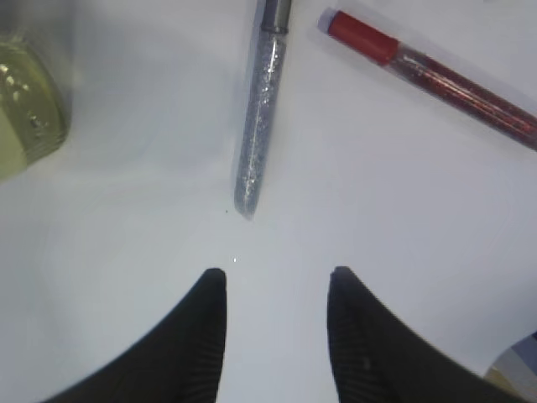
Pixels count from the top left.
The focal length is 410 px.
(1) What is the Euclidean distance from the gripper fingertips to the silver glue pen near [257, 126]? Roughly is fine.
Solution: approximately 0.11 meters
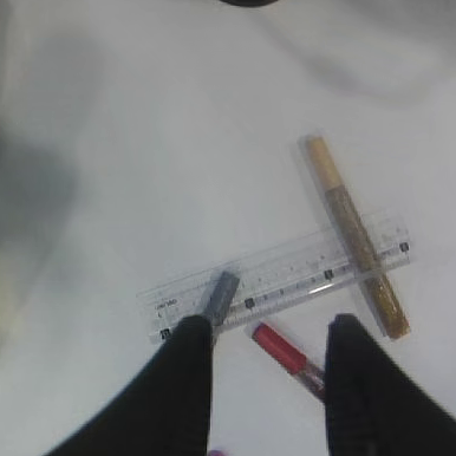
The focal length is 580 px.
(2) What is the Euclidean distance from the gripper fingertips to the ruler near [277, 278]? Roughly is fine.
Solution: approximately 0.23 meters
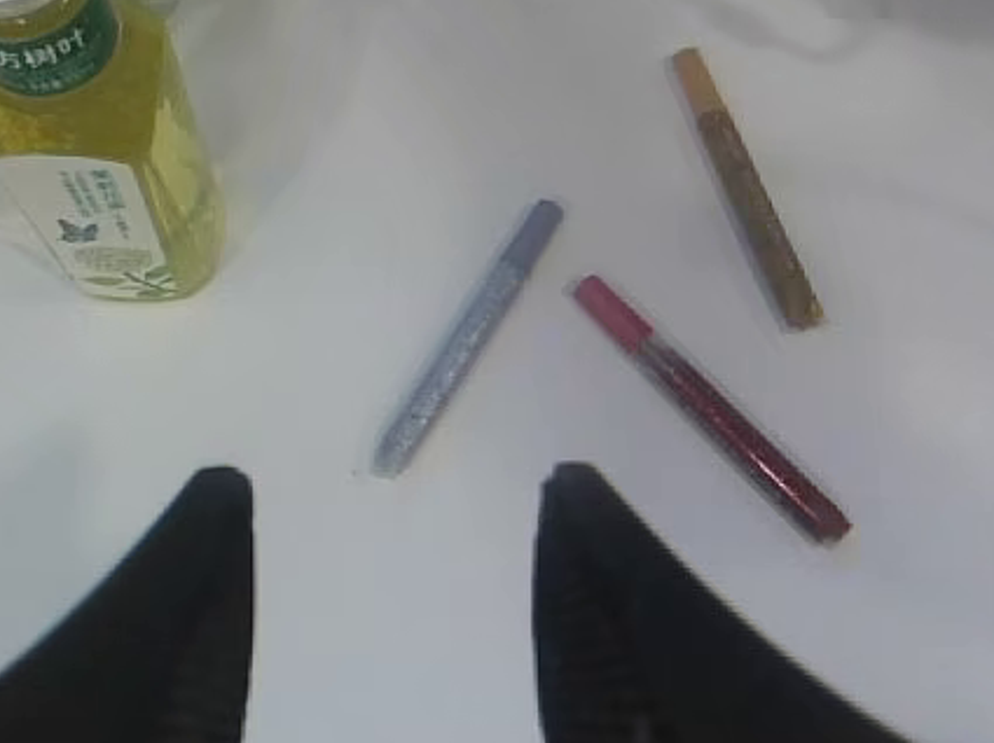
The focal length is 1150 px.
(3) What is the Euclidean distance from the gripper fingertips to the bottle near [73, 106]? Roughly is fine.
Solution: approximately 0.24 meters
